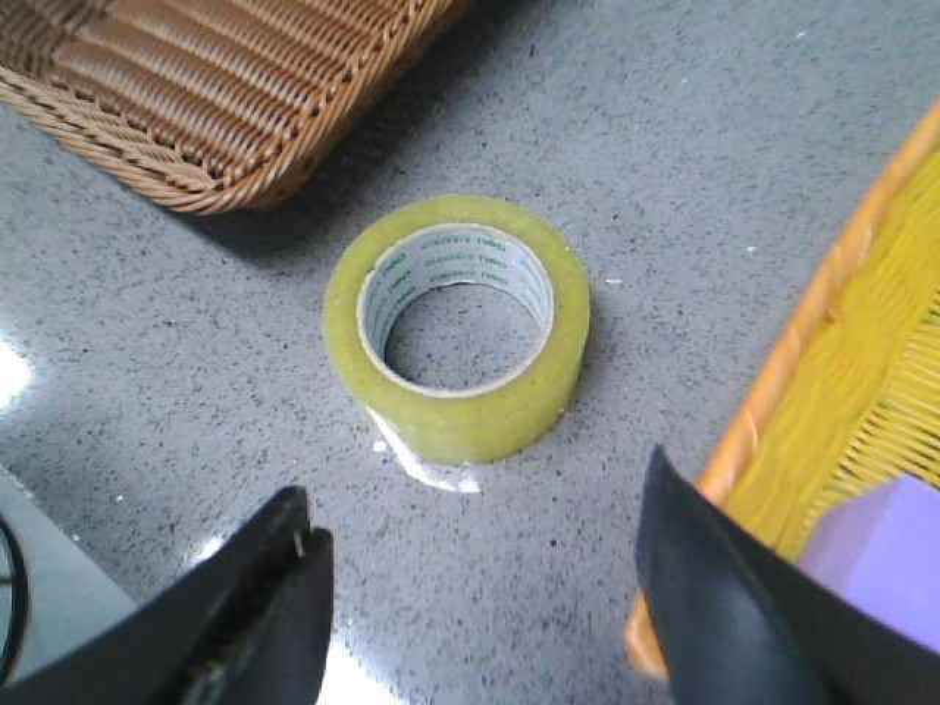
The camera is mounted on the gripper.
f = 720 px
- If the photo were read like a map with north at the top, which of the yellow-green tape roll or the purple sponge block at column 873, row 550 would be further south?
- The purple sponge block
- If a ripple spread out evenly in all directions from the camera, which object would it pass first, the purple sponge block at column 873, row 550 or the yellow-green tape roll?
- The purple sponge block
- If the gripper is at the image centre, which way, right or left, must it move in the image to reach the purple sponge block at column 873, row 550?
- Right
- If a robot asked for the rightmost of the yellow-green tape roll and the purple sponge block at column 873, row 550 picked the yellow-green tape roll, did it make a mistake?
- Yes
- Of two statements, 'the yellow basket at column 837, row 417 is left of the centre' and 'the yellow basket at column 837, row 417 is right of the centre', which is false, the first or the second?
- The first
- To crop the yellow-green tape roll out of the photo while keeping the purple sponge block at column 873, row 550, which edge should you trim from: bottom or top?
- Top
